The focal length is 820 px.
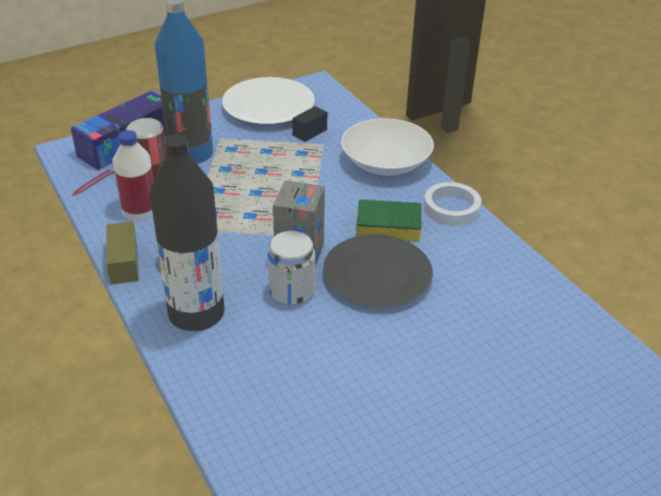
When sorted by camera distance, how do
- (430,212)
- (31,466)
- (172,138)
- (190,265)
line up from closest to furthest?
1. (172,138)
2. (190,265)
3. (430,212)
4. (31,466)

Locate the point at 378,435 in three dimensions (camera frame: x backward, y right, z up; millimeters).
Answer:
(-1096, 64, -250)

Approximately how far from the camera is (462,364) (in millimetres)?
1197

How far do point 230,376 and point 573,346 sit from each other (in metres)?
0.509

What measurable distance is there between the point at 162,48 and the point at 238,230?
1.142ft

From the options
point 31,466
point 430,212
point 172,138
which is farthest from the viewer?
point 31,466

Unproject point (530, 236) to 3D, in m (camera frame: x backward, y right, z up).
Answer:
(-2.891, 0.700, 0.042)

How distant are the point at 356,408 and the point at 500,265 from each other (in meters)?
0.392

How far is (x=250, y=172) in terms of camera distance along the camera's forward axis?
1563 millimetres

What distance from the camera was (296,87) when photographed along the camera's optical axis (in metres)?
1.781

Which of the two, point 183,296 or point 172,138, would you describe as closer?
point 172,138

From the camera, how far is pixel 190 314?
1.214 m

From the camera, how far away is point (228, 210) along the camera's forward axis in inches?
57.85

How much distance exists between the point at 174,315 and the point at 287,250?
0.646 feet

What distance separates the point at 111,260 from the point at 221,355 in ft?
0.821

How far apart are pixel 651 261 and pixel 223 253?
1899 mm

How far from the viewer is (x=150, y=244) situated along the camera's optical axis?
139.3cm

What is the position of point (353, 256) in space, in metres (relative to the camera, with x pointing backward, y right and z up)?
(-1.368, 0.039, -0.015)

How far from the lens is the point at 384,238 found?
1.394 metres

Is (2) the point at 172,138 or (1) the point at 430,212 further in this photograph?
(1) the point at 430,212

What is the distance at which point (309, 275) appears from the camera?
1.257m

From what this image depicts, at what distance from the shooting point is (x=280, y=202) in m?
1.286
